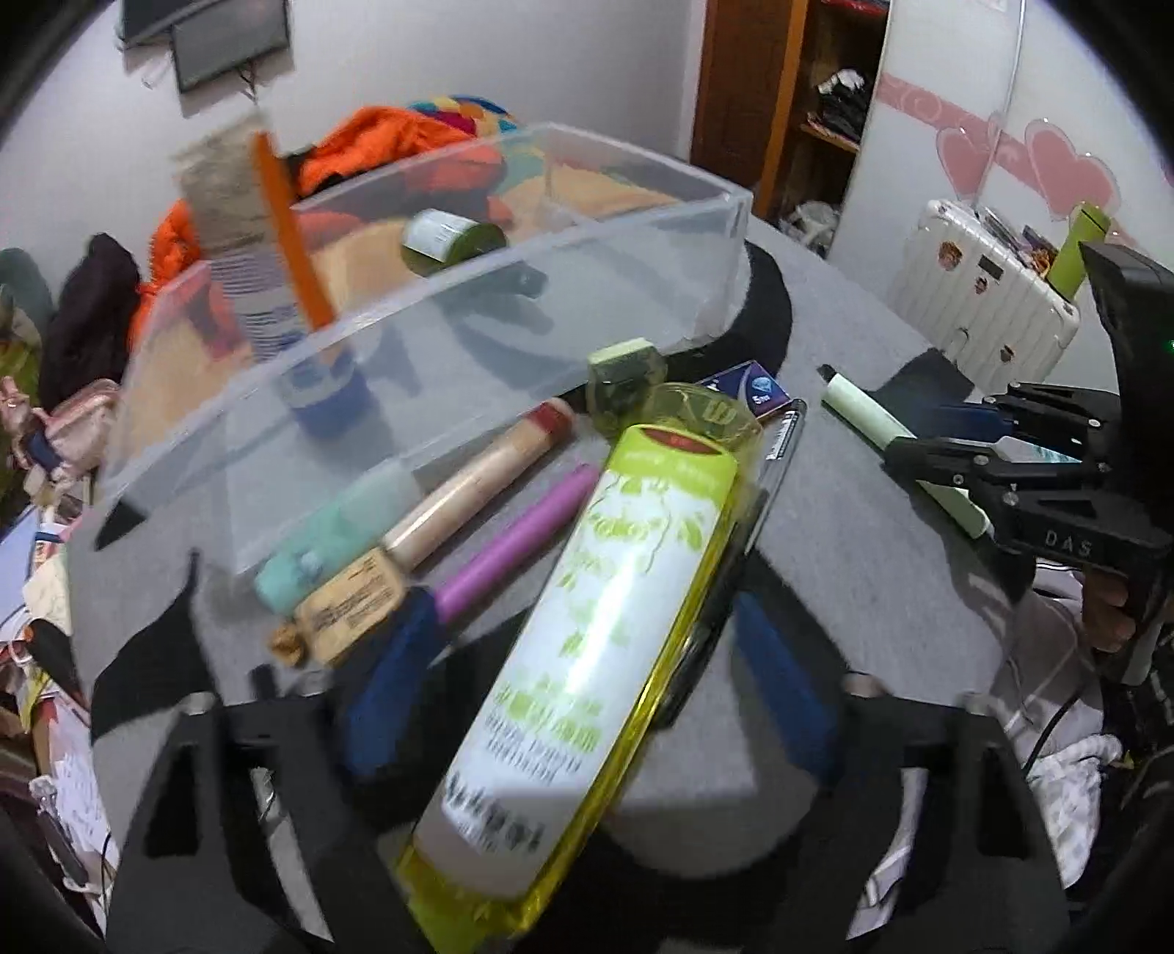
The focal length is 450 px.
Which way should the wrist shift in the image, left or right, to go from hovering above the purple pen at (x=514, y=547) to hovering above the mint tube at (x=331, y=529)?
left

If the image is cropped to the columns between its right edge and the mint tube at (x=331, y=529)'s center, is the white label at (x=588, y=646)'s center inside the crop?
yes

